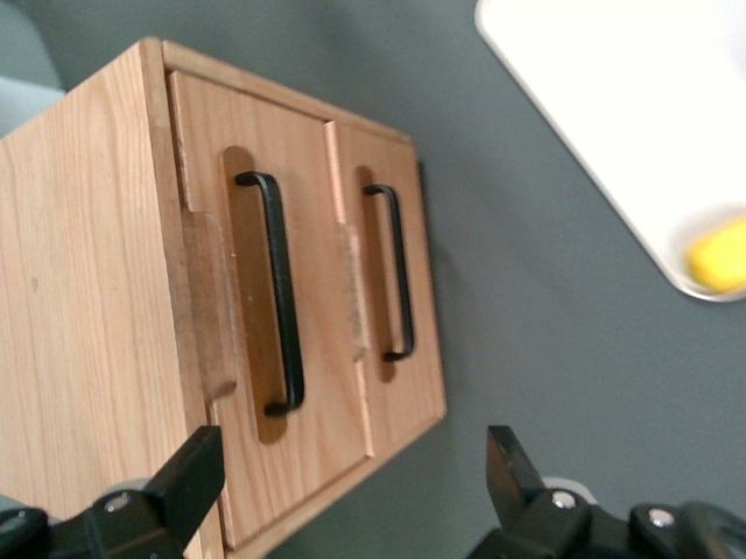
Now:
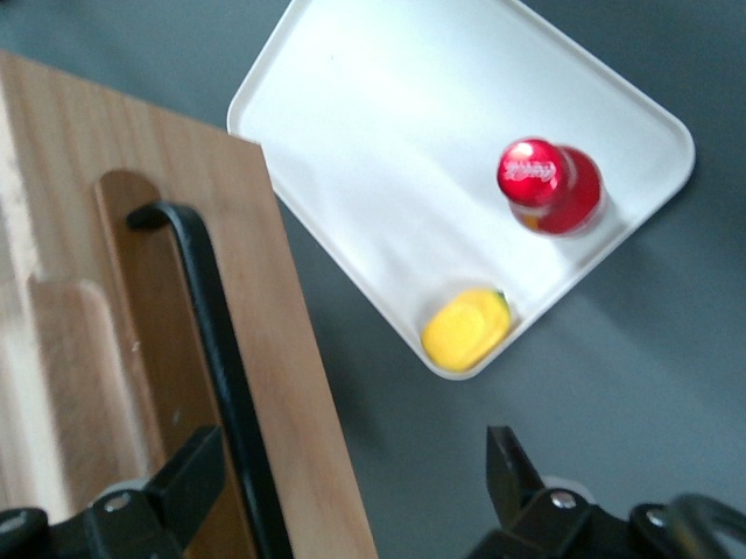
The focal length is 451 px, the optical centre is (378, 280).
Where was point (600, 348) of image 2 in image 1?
out of view
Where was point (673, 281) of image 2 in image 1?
out of view
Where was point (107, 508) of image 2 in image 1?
on the gripper
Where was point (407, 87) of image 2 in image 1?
out of view
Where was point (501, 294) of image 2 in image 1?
out of view
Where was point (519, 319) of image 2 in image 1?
out of view
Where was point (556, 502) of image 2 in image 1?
on the gripper
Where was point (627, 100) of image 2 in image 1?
out of view
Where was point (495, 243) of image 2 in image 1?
out of view
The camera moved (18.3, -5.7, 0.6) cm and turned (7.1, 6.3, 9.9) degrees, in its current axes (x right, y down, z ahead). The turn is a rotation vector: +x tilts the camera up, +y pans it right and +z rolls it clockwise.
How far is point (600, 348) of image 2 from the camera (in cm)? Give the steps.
Match in image 1: out of view, so can't triangulate
Depth ≈ 35.2 cm
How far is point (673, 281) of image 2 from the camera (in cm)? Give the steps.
Match in image 1: out of view, so can't triangulate
Depth ≈ 32.8 cm
